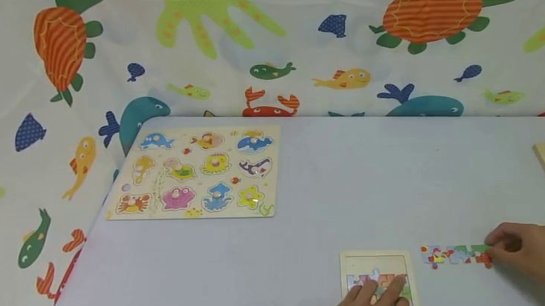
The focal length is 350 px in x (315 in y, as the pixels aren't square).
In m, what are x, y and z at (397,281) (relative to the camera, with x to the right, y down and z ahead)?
(0.181, 0.207, 0.498)

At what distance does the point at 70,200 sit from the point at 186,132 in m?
0.25

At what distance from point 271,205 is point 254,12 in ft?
1.16

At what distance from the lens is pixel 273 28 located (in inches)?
22.30

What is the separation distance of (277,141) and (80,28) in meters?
0.39

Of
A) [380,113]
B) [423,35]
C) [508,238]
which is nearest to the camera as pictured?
[508,238]

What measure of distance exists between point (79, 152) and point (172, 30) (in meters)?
0.27

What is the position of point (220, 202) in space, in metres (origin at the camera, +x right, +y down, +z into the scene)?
(-0.090, 0.096, 0.636)

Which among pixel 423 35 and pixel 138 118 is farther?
pixel 138 118

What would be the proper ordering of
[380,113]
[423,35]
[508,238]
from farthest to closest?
[380,113], [423,35], [508,238]

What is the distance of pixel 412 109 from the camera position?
698 millimetres

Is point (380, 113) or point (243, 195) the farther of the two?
point (380, 113)

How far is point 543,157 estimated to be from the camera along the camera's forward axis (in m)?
0.58

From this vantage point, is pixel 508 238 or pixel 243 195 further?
pixel 243 195

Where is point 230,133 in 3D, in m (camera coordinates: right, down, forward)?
(-0.086, -0.045, 0.736)

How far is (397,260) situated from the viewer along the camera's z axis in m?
0.53

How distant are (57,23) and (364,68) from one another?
48.5 centimetres

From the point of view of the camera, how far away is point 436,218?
556 millimetres

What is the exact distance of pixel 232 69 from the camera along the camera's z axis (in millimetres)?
664

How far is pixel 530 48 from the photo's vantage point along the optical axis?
1.751 ft

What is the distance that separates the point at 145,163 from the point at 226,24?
339mm

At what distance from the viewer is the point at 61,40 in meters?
0.56

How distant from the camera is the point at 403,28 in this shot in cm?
52.8
